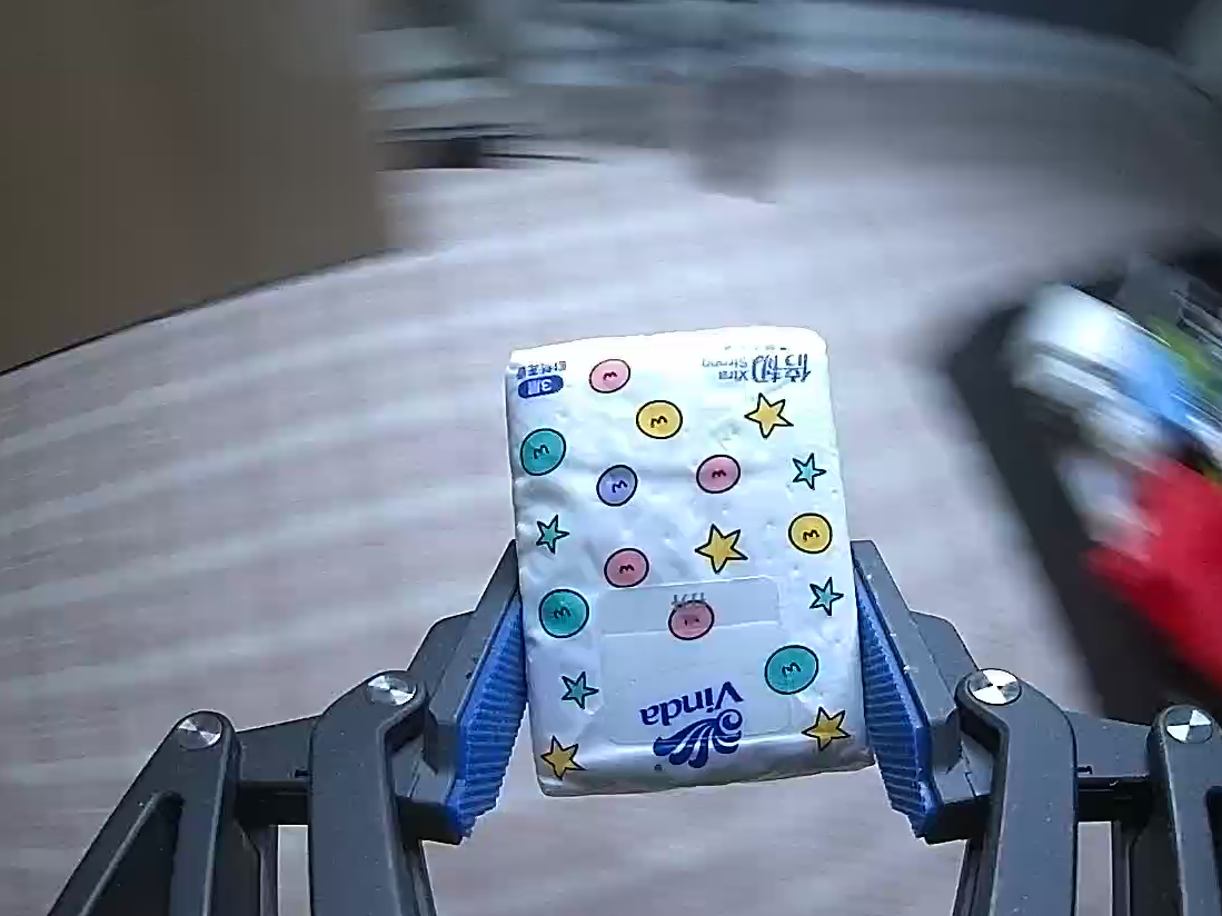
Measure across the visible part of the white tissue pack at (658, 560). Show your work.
Physical size ≈ 5.1 cm
Edge pixels: (519, 574), (848, 543)
Apparent size = √((848 − 519)² + (574 − 543)²) = 330 px
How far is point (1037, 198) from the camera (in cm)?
42.8
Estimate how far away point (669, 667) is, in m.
0.094
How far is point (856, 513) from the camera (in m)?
0.285
